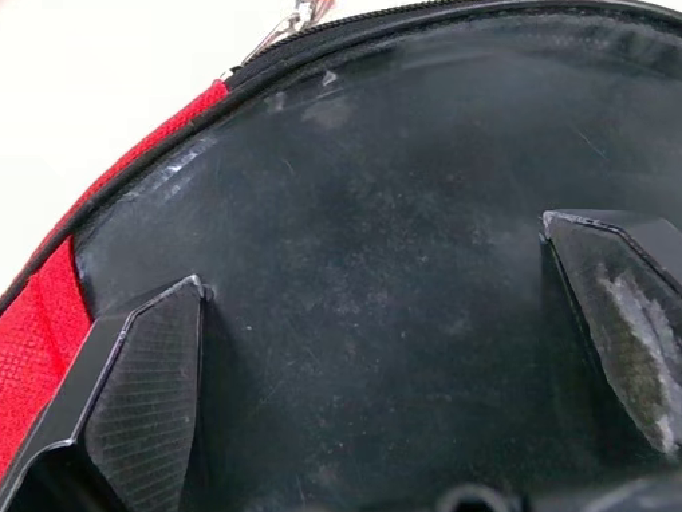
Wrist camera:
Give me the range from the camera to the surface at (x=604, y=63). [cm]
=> 11.6 centimeters.
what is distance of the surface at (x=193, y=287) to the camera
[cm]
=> 10.1 centimeters.
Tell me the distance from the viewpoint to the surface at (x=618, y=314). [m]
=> 0.079 meters.
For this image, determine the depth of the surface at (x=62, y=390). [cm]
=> 6.5 centimeters.
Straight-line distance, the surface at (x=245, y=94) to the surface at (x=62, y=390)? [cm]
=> 7.9 centimeters.
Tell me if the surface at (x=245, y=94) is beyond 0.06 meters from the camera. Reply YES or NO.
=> YES.
